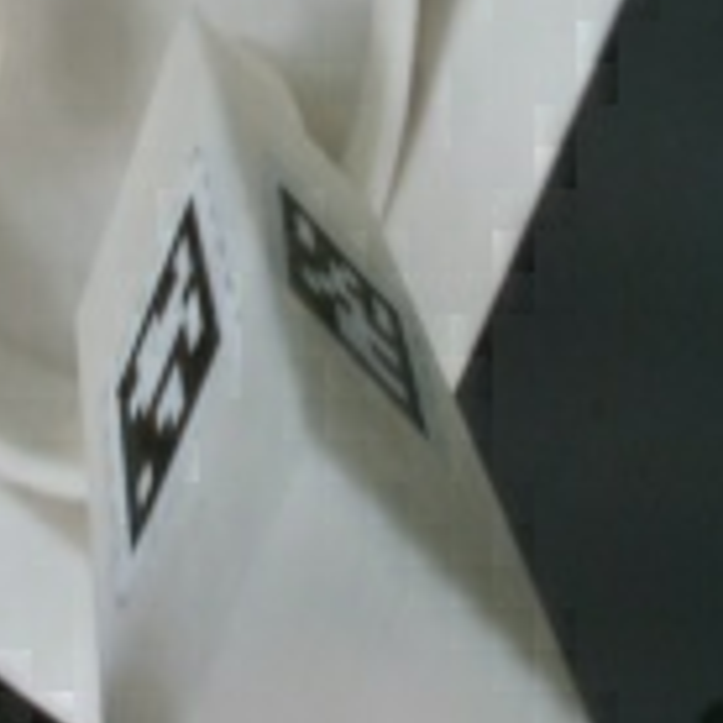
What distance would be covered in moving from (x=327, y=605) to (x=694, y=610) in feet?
0.49

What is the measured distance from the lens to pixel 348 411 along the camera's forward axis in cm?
8.2

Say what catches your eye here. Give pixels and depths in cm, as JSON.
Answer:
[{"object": "block", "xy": [301, 557], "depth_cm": 7.6}]

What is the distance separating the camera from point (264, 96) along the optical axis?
4.81 inches

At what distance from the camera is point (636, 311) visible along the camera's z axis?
18.1 centimetres

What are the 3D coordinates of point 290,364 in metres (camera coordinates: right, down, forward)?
(-0.007, 0.000, 0.078)

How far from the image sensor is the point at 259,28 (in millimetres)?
143

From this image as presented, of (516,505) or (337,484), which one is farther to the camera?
(516,505)

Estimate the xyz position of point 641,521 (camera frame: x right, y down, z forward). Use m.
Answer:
(0.063, 0.020, 0.194)

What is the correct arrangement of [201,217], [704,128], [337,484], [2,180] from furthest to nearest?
[704,128]
[2,180]
[201,217]
[337,484]

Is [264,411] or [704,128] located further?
[704,128]

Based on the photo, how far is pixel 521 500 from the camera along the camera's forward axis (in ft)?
0.62

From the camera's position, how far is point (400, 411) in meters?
0.09

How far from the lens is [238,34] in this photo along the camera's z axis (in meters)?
0.14

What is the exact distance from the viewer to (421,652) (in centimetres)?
8.1

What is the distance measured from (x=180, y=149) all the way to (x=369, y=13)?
0.04 meters

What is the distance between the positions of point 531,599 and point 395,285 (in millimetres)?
38
